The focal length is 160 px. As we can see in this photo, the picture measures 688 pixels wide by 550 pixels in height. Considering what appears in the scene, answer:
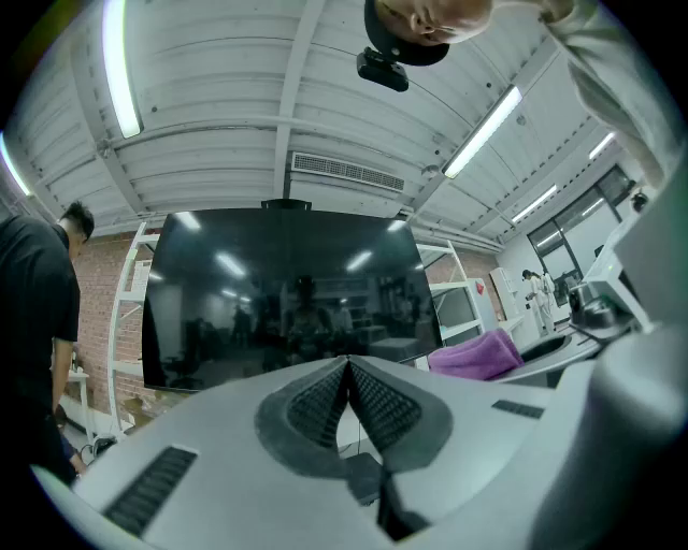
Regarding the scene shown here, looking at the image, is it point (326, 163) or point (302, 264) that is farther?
point (326, 163)

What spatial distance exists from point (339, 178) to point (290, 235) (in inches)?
47.20

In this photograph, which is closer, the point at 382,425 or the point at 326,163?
the point at 382,425

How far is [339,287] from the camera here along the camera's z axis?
62.1cm

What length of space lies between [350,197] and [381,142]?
0.666m

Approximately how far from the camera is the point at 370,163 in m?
1.591

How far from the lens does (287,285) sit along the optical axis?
567 millimetres

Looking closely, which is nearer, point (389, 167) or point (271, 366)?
point (271, 366)

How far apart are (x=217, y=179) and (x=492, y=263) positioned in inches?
220.38

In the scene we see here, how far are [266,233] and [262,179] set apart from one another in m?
1.473

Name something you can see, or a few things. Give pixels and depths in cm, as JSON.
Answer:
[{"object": "dark TV screen", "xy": [285, 295], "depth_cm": 55.3}]

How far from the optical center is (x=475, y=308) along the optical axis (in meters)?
1.385

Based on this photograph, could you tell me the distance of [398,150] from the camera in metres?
1.458

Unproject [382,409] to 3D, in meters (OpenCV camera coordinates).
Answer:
(0.022, 0.073, 0.072)

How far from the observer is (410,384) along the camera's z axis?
2.71 inches

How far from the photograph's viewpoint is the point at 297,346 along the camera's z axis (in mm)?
519

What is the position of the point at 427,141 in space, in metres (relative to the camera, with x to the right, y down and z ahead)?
(0.917, -1.468, 1.338)

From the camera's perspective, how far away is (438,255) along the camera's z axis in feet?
5.485
